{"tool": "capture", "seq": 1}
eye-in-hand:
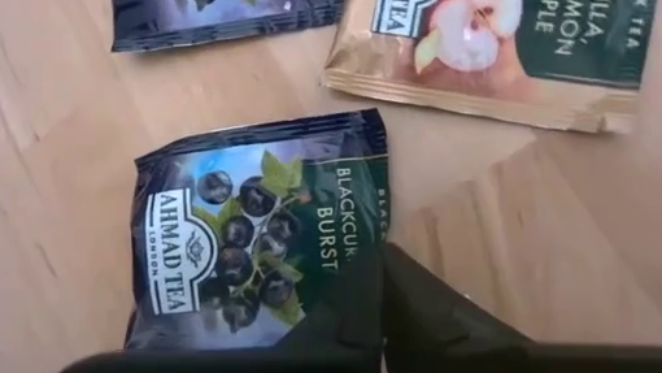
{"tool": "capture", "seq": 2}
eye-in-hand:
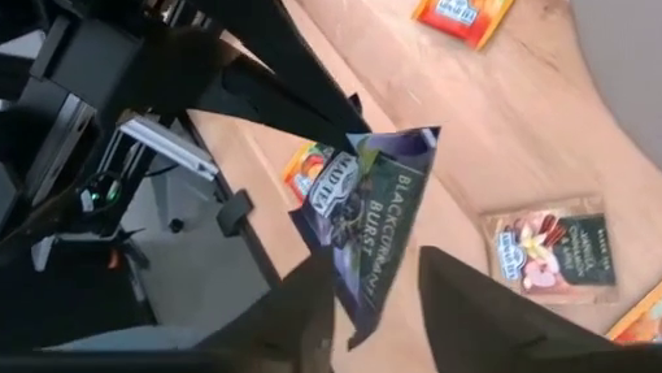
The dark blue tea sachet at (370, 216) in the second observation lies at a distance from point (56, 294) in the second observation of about 187.8 cm.
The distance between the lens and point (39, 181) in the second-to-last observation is 16.4 cm.
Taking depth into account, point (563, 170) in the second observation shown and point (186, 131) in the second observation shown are 42.1 cm apart.
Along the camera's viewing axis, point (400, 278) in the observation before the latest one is 8.4 cm out.
